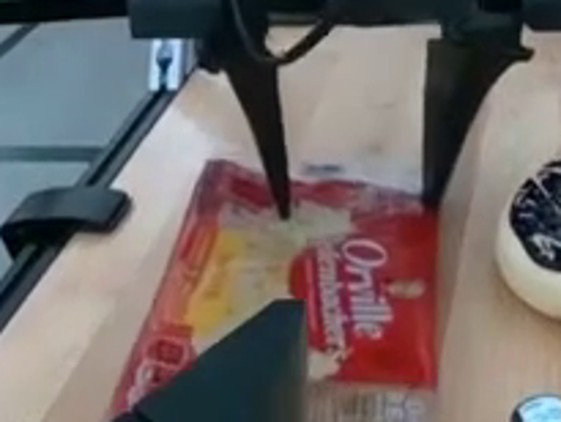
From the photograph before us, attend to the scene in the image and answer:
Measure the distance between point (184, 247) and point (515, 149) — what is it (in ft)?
0.524

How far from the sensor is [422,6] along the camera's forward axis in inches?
11.35

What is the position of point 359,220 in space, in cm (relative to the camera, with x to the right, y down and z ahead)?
(3.3, 0.4, 36.3)

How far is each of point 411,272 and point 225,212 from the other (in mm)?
90

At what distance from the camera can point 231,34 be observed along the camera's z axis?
32.8 cm

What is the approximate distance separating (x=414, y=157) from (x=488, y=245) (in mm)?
77

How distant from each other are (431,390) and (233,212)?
12.8 centimetres

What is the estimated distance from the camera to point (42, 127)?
234.9cm

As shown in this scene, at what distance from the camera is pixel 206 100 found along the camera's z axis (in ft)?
1.681

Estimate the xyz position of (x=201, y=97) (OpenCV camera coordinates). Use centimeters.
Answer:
(-4.5, -6.6, 51.6)

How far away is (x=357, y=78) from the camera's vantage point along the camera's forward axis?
497 mm

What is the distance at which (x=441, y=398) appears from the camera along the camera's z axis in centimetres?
29.8

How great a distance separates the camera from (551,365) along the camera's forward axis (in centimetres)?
29.9

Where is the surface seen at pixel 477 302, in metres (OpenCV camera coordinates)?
(0.075, 0.035, 0.332)

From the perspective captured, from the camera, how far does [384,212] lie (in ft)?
1.199

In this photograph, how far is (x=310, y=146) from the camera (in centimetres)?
44.7
